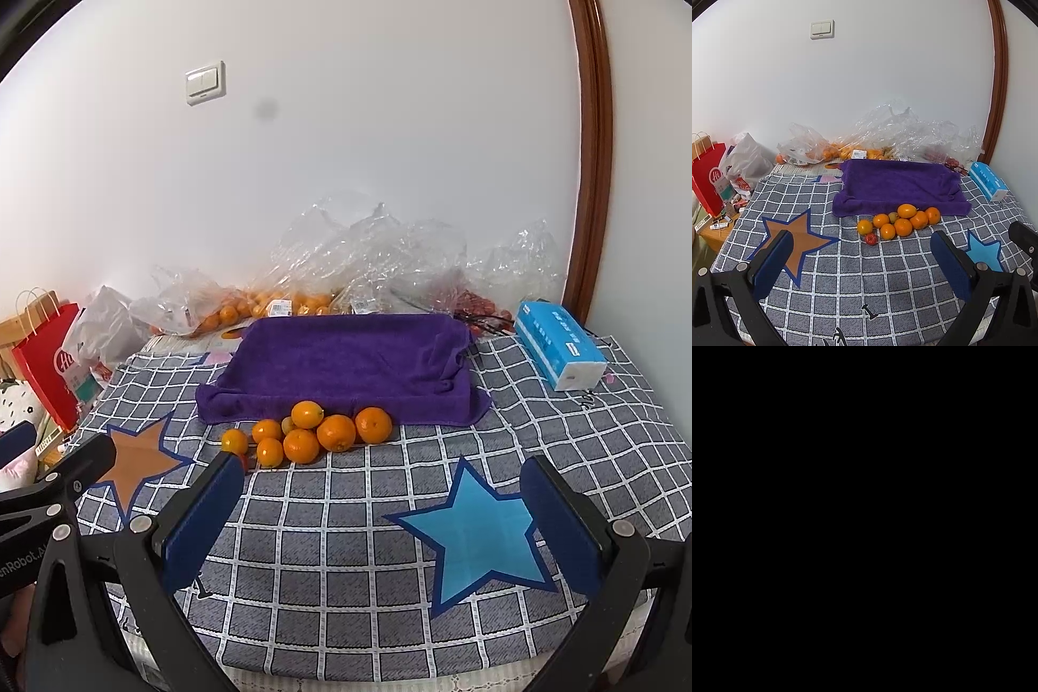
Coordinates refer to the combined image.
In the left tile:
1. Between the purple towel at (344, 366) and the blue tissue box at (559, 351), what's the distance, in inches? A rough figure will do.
About 12 inches.
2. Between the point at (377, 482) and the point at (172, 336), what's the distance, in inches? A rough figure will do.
About 21 inches.
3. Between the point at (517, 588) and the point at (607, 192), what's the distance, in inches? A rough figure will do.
About 28 inches.
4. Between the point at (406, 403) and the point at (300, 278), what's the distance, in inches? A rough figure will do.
About 14 inches.
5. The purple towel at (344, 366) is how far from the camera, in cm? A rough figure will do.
About 48 centimeters.
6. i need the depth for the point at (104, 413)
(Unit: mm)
About 435 millimeters.
